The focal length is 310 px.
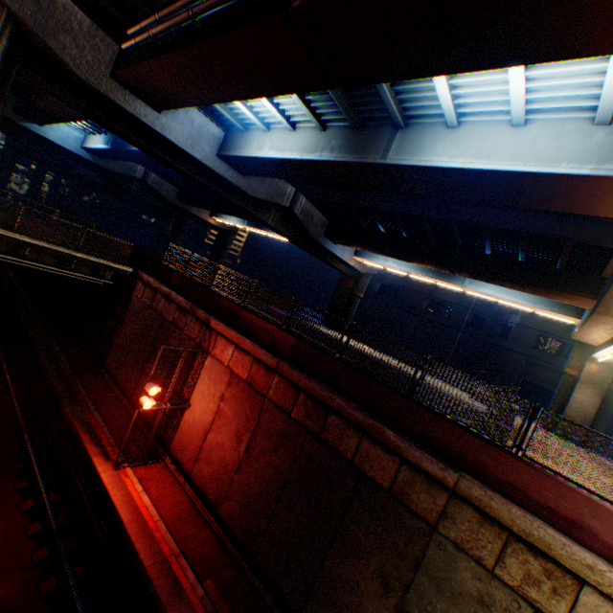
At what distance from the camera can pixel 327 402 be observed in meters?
9.18

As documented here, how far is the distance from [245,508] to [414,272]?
71.5ft

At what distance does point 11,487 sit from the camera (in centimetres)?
1047

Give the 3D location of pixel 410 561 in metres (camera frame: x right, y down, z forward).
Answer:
(2.47, 6.07, 7.29)

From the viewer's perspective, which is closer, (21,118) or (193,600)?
(193,600)

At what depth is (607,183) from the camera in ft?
23.9

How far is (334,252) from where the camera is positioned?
2772 cm

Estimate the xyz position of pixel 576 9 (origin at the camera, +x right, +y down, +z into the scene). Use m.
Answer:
(3.81, -4.20, 4.33)

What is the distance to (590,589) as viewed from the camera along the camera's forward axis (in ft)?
18.3

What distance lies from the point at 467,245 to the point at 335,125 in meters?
11.7

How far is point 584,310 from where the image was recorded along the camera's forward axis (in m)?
18.8

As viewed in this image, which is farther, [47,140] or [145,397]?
[47,140]

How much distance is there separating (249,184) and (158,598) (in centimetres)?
1872

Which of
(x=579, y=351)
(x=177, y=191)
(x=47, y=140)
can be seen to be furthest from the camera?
(x=177, y=191)

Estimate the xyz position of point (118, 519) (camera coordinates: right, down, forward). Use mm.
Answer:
(-6011, 6806, 9789)

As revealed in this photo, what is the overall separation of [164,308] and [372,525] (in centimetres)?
1313

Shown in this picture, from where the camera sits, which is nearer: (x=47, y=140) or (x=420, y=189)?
(x=420, y=189)

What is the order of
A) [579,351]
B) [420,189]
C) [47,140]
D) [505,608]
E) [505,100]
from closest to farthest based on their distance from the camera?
1. [505,608]
2. [505,100]
3. [420,189]
4. [579,351]
5. [47,140]

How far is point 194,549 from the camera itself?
9.63m

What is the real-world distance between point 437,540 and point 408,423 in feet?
8.34

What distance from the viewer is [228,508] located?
1073 centimetres

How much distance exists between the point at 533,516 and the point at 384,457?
3.18m

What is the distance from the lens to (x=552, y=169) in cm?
771
